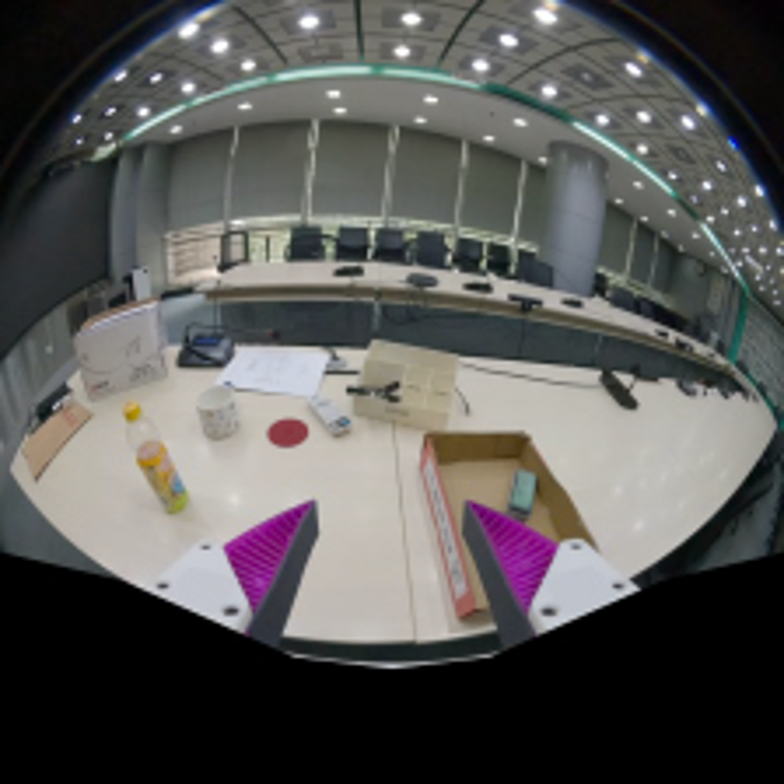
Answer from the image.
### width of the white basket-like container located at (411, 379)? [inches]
9.3in

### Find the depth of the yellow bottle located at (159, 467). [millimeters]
349mm

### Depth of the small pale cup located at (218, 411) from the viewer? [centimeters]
54.4cm

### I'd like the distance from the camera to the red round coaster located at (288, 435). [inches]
24.2in

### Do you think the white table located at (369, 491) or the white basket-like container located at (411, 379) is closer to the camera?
The white table

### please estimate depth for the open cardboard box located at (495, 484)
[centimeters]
54.6cm

